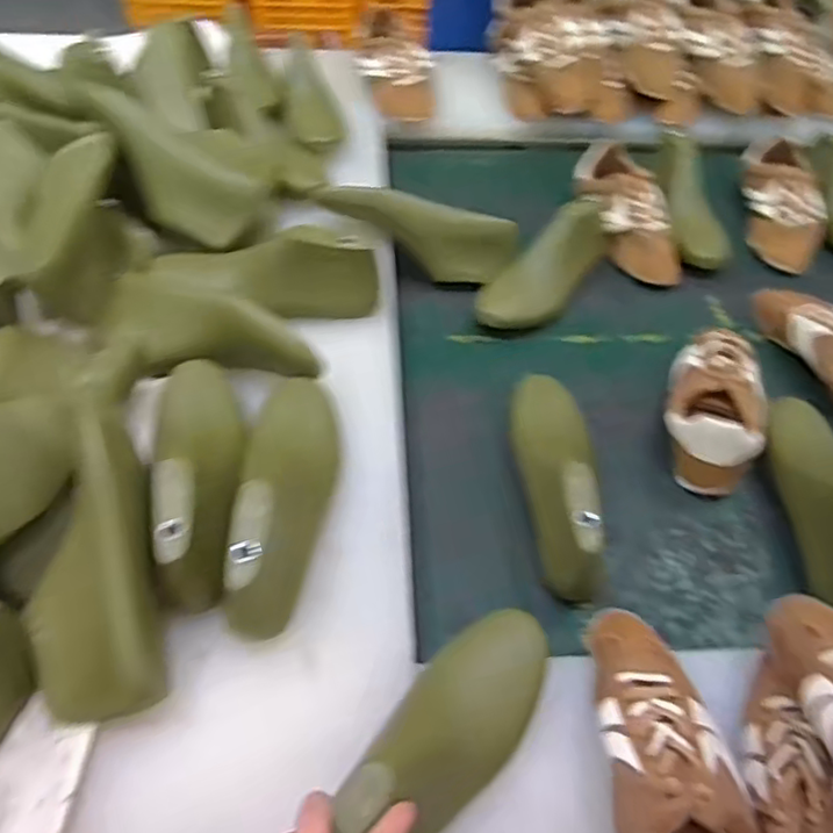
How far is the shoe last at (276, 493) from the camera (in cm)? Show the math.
Edges: (309, 379), (252, 640)
Actual span across the view ≈ 23.1 cm
Apparent span = sqrt((309 - 252)^2 + (640 - 379)^2) = 267 px
Focal length ≈ 720 px
Distance = focal length * actual span / apparent span = 720 * 23.1 / 267 = 62.3 cm
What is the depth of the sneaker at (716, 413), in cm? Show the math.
Edges: (715, 329), (715, 498)
Actual span across the view ≈ 18.1 cm
Apparent span = 498 - 329 = 169 px
Distance = focal length * actual span / apparent span = 720 * 18.1 / 169 = 77.1 cm
